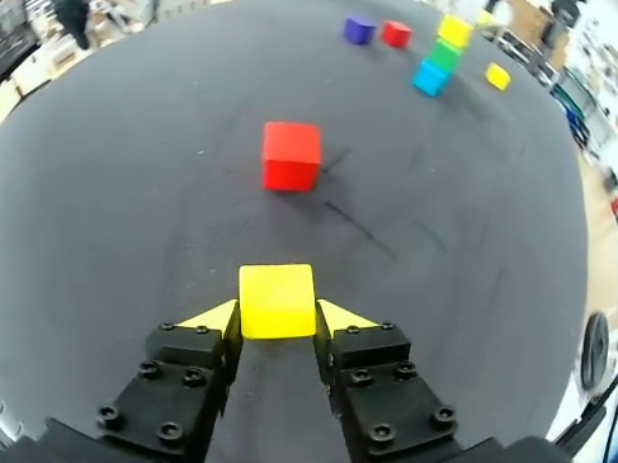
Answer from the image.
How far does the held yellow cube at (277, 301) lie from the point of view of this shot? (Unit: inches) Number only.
4.0

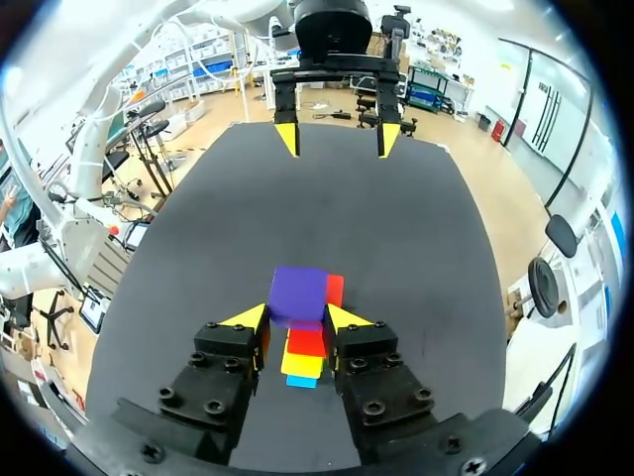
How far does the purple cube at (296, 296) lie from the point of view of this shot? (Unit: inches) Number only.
4.2

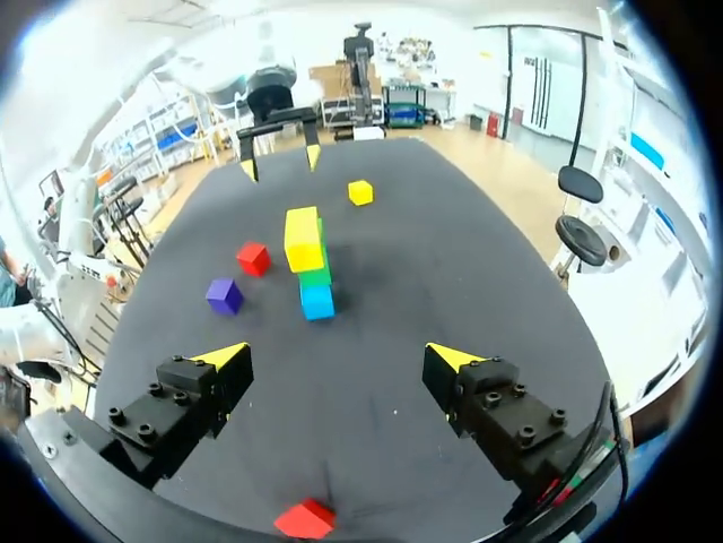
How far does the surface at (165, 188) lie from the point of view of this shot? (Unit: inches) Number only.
96.8

